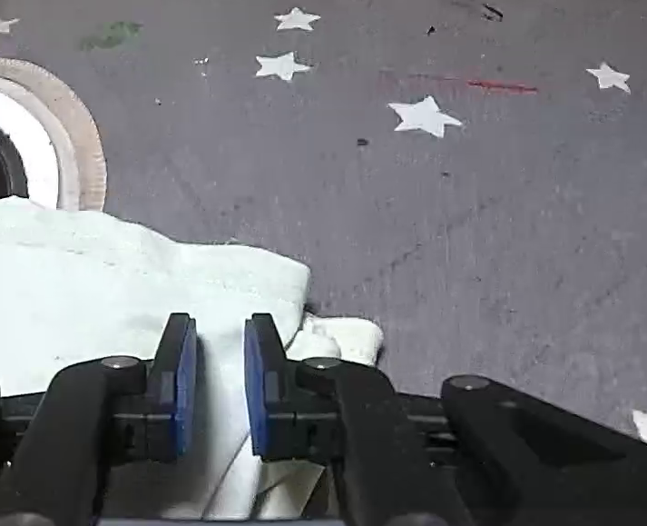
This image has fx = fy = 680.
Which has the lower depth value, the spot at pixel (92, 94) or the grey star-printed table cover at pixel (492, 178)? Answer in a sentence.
Of the spot at pixel (92, 94) and the grey star-printed table cover at pixel (492, 178), the shallower in depth is the grey star-printed table cover at pixel (492, 178).
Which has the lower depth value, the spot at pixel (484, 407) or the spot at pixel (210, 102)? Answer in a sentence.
Of the spot at pixel (484, 407) and the spot at pixel (210, 102), the shallower in depth is the spot at pixel (484, 407).
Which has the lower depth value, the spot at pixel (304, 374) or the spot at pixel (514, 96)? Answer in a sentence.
Of the spot at pixel (304, 374) and the spot at pixel (514, 96), the shallower in depth is the spot at pixel (304, 374).
